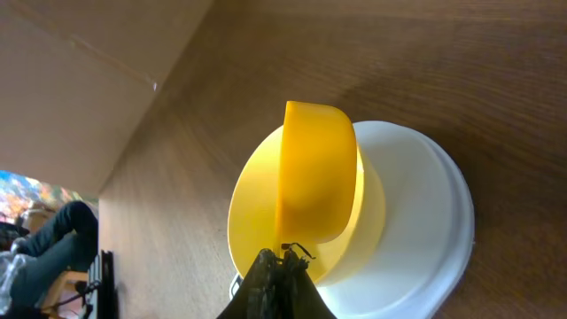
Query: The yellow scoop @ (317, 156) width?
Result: about 30 millimetres
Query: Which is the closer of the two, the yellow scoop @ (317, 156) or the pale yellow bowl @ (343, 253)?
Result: the yellow scoop
